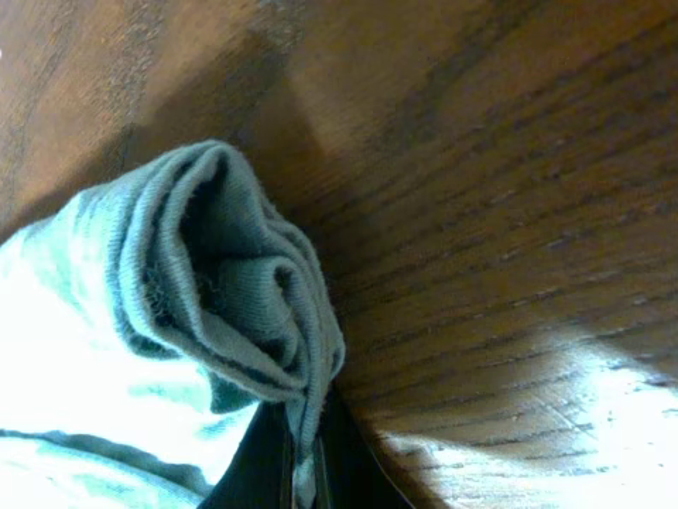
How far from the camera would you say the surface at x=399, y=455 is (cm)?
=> 9.4 cm.
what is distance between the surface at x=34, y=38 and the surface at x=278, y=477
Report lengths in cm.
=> 9.5 cm.
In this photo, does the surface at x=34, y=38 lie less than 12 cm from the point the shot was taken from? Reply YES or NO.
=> YES.
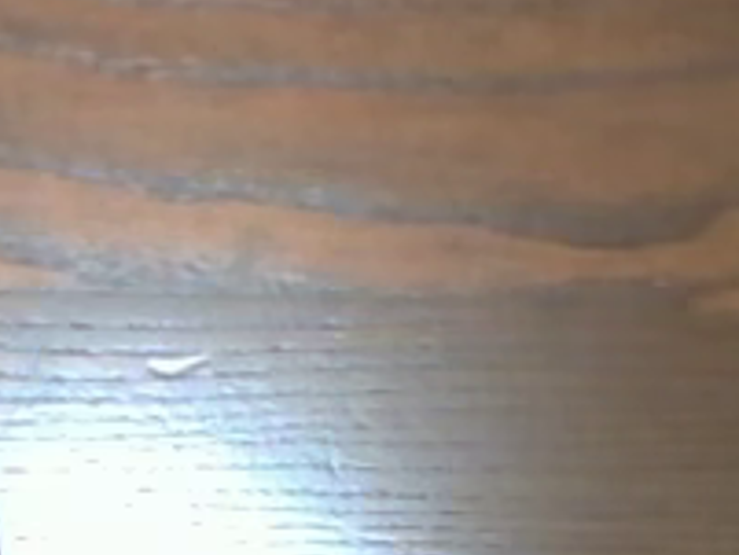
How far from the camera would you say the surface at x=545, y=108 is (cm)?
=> 26.6 cm.
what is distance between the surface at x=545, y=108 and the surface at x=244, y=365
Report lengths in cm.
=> 8.9 cm.
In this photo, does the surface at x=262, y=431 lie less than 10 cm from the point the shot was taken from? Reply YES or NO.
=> NO.
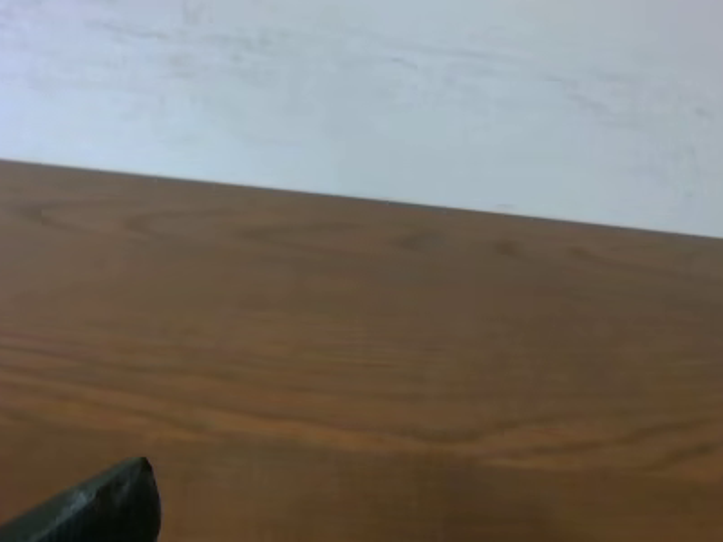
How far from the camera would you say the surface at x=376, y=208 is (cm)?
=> 59.2 cm.
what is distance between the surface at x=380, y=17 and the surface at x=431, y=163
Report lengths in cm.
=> 14.2 cm.
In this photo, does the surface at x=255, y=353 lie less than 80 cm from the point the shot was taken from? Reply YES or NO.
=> YES.
